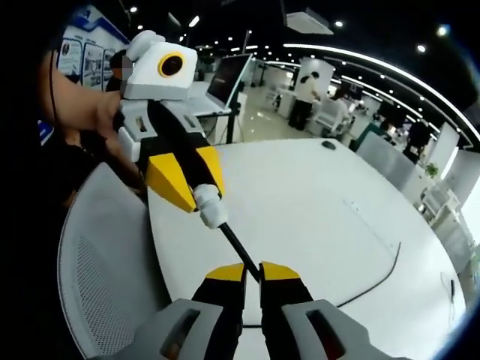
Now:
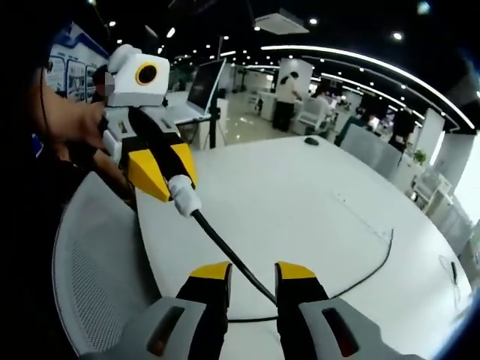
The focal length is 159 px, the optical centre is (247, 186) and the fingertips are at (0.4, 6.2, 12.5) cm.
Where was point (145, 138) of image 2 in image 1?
[168, 139]
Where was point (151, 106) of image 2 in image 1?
[173, 101]
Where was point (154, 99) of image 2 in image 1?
[177, 93]
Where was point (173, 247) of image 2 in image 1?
[185, 246]
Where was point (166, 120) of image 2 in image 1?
[190, 117]
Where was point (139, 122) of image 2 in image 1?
[159, 119]
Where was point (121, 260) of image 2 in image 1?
[129, 257]
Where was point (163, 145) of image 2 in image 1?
[188, 147]
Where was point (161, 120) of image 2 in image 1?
[184, 117]
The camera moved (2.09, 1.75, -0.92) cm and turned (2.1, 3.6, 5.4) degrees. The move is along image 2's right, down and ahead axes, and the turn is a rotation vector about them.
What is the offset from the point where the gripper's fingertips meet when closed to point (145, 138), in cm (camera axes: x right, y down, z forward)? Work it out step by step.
Same point in image 1: (168, 139)
Lens distortion: too large to triangulate
Depth ≈ 14.3 cm
Right of the camera ≈ -11.1 cm
Down from the camera ≈ -5.3 cm
From the fingertips = (right, down, depth) - fingertips = (-11.1, -5.3, 14.3) - (0.4, 6.2, 12.5) = (-11.5, -11.5, 1.8) cm
Between the fingers? no
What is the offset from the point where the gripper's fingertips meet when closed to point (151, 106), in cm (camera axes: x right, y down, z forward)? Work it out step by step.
Same point in image 1: (173, 101)
Lens distortion: too large to triangulate
Depth ≈ 15.5 cm
Right of the camera ≈ -12.1 cm
Down from the camera ≈ -10.1 cm
From the fingertips = (right, down, depth) - fingertips = (-12.1, -10.1, 15.5) - (0.4, 6.2, 12.5) = (-12.5, -16.3, 3.0) cm
Between the fingers? no
